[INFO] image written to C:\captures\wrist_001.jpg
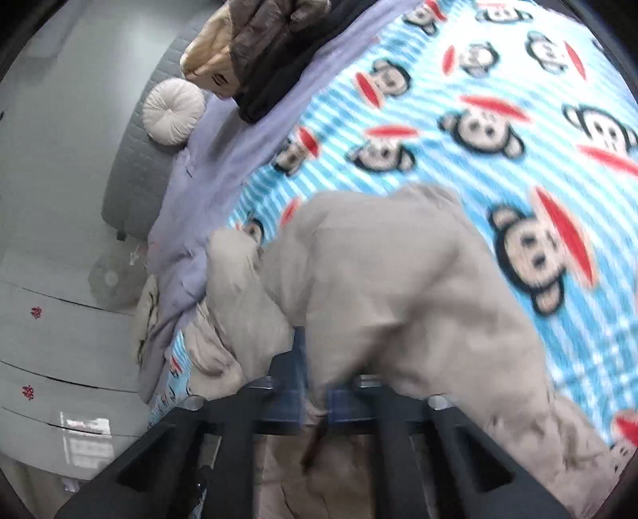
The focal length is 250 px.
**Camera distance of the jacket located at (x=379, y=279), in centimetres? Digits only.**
10.9

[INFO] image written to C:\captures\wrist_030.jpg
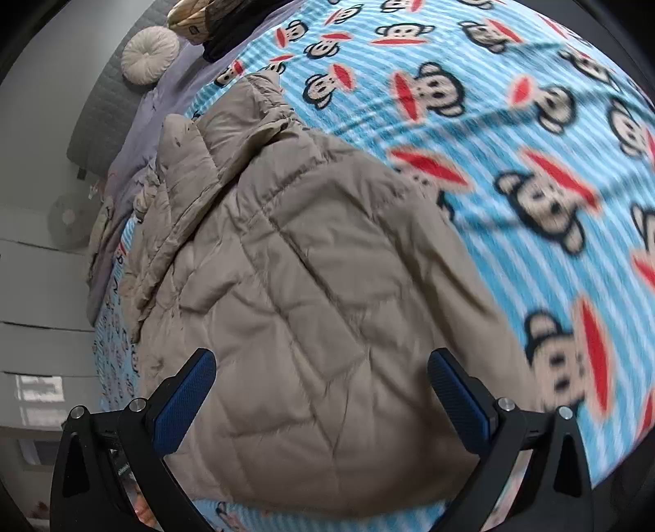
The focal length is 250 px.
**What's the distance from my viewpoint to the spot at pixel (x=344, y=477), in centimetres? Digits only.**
11.7

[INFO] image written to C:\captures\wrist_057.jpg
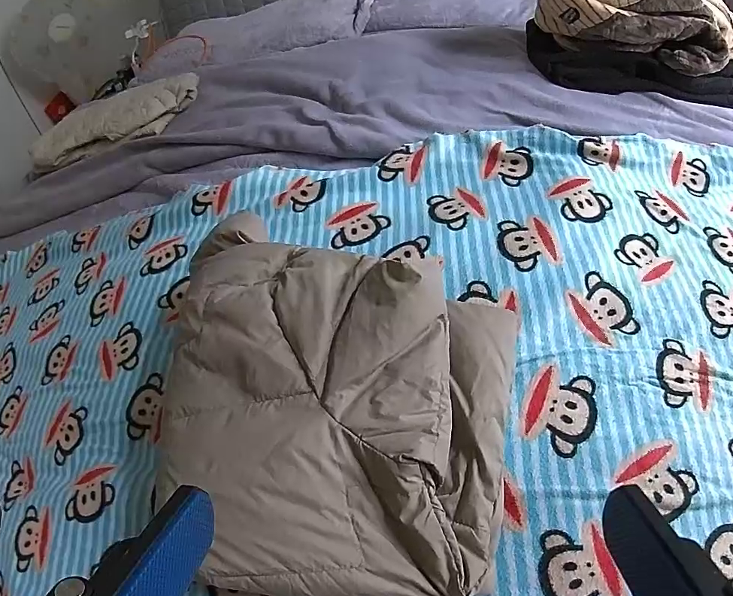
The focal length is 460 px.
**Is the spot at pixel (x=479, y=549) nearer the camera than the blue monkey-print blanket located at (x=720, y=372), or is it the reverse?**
spot at pixel (x=479, y=549)

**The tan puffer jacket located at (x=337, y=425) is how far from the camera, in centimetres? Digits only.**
31.1

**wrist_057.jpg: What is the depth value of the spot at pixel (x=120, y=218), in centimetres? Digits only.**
65.9

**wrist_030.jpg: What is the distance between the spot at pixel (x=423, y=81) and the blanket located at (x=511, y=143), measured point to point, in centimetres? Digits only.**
10.3

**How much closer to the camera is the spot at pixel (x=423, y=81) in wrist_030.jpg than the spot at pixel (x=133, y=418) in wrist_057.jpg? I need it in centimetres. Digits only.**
27.6

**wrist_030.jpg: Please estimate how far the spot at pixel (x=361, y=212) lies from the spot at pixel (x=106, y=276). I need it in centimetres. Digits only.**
102.7

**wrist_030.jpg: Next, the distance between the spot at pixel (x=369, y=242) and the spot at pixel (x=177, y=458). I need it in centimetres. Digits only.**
28.8

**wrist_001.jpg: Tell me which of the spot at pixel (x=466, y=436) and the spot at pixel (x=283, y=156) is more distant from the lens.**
spot at pixel (x=283, y=156)

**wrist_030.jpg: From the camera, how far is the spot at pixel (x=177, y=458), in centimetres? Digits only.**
18.5

